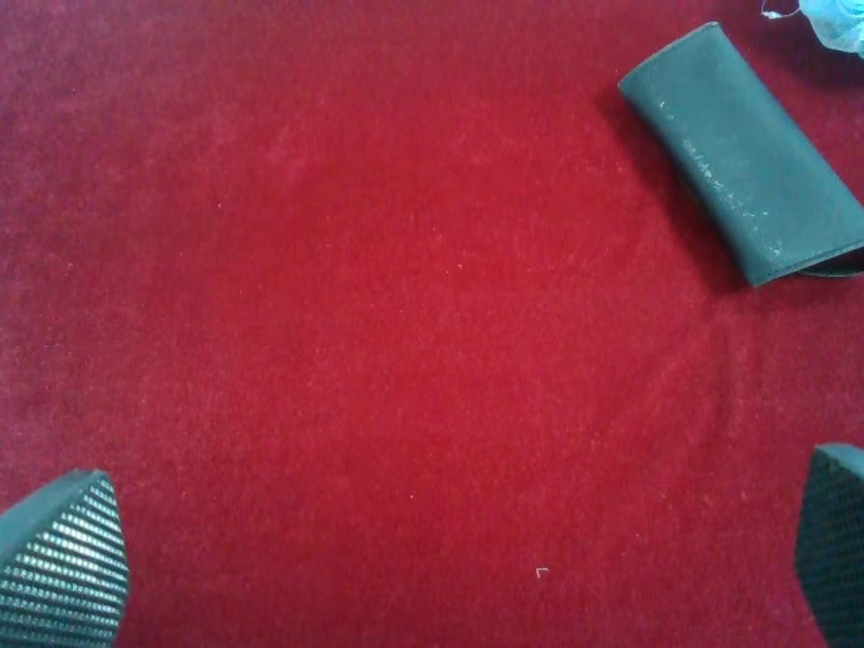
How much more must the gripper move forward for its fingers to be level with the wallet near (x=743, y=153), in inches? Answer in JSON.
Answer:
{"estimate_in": 13.5}
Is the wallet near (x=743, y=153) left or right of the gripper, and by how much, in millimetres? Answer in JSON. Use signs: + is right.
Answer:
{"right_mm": 165}
